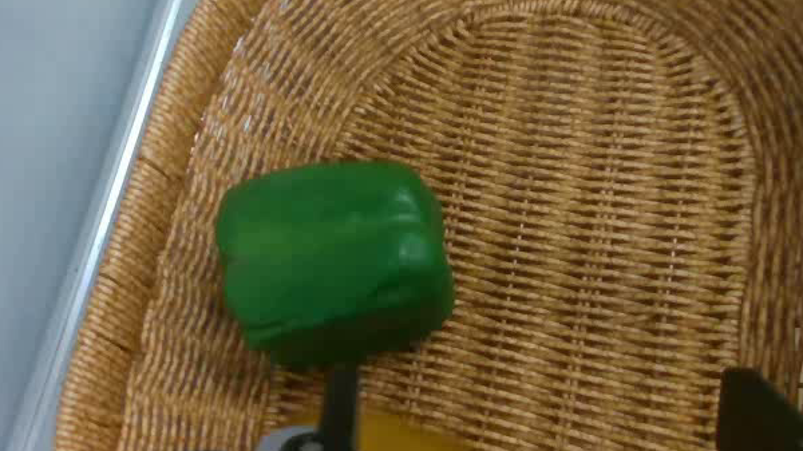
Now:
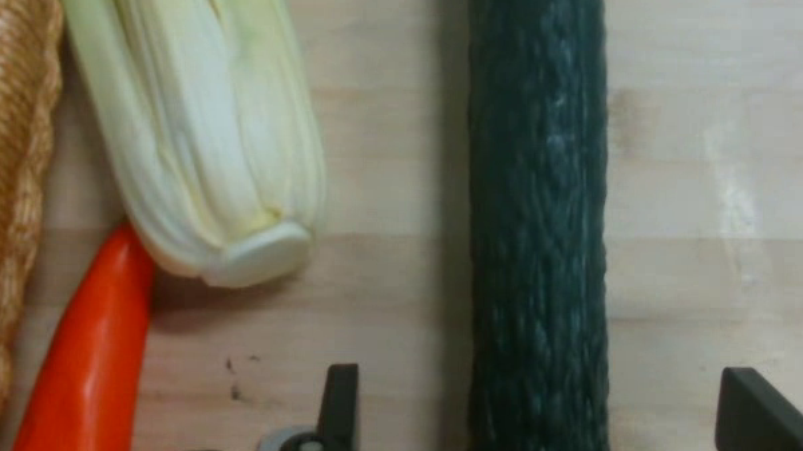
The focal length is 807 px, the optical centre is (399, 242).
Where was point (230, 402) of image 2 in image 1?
out of view
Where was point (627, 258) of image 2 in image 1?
out of view
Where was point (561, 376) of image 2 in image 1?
out of view
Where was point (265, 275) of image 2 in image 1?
out of view
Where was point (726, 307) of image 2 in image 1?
out of view
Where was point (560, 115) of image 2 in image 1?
out of view
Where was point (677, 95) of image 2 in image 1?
out of view
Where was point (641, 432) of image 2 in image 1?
out of view
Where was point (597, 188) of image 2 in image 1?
out of view
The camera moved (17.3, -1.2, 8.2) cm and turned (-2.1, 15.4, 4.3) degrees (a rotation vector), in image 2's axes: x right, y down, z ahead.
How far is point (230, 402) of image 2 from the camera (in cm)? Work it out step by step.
Match in image 1: out of view, so can't triangulate
Depth ≈ 22.6 cm
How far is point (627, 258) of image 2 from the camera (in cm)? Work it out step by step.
Match in image 1: out of view, so can't triangulate
Depth ≈ 23.3 cm
